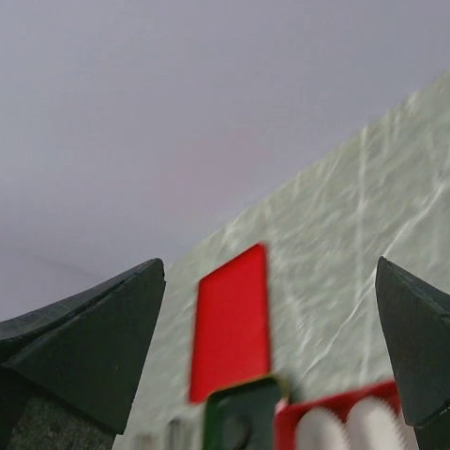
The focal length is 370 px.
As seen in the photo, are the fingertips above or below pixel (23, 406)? Above.
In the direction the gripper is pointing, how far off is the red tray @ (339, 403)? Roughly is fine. About 1 in.
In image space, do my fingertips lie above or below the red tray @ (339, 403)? Above.
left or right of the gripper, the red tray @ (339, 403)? Right.
